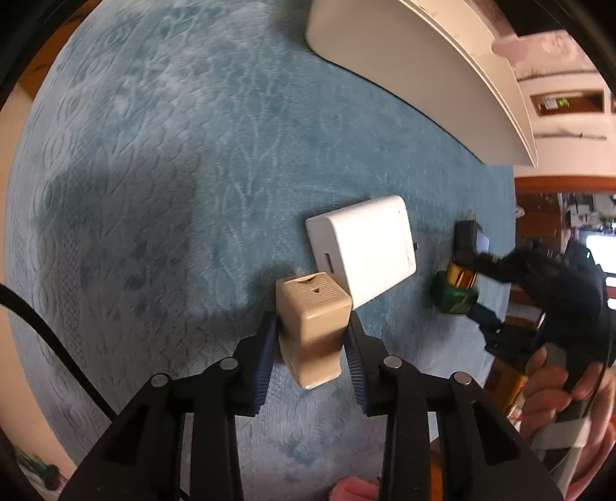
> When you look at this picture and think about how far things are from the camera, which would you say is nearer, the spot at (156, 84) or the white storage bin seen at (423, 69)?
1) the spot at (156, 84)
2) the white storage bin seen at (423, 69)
1
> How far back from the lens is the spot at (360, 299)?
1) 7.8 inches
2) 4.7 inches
2
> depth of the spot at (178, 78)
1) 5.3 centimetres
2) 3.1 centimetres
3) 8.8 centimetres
3
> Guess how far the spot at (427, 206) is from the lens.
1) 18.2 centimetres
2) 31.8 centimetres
1
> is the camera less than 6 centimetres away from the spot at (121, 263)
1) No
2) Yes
1
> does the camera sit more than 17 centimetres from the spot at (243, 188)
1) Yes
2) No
2
